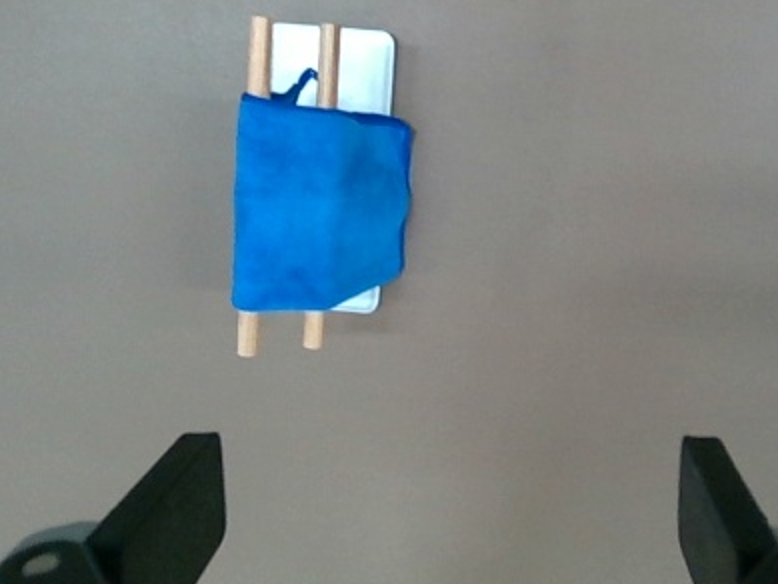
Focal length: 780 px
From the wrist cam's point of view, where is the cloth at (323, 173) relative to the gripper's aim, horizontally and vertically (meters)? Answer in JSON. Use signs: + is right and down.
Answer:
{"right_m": -0.11, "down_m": -0.04}
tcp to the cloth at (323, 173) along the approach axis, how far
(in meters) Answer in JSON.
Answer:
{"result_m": 0.38}
